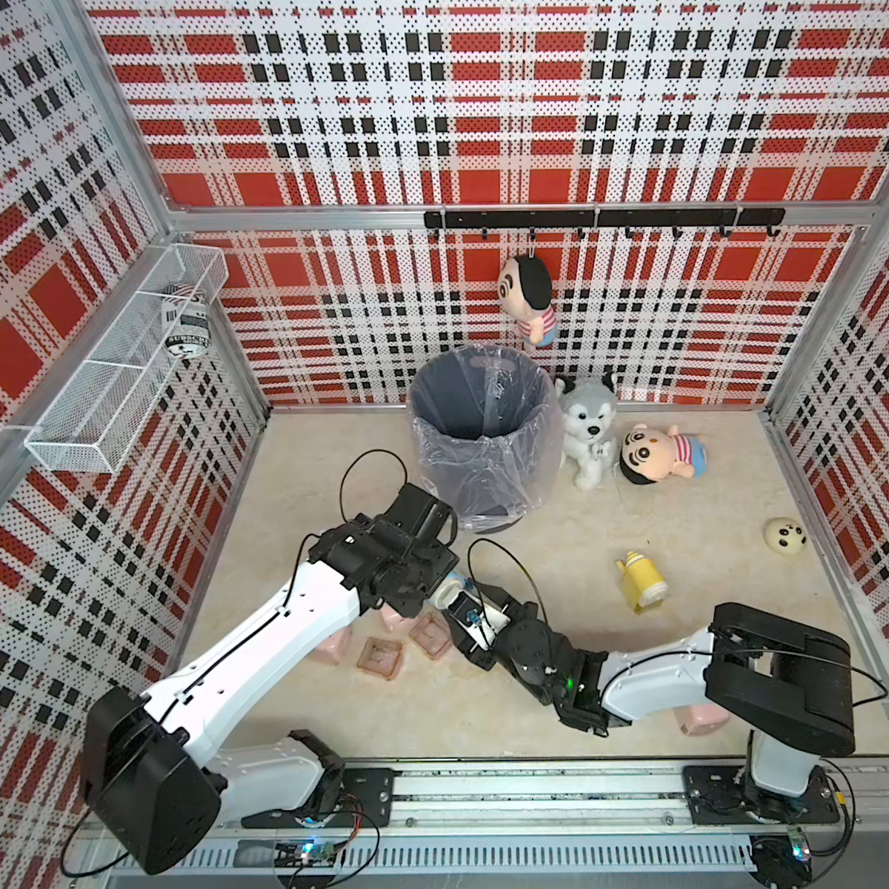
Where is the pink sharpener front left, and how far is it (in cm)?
(332, 650), 82.4 cm
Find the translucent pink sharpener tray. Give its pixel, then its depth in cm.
(382, 658), 87.9 cm
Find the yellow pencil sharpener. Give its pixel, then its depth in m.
(644, 584), 0.882 m
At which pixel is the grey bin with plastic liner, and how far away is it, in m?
(486, 421), 0.990 m
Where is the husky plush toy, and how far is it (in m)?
(589, 406), 0.970 m
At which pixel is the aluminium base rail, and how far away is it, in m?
(434, 823), 0.743 m
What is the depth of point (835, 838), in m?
0.720
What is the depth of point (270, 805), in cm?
58.1
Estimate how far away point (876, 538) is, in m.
0.968
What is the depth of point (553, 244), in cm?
98.7
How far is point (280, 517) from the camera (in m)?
1.057
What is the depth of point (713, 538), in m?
1.026
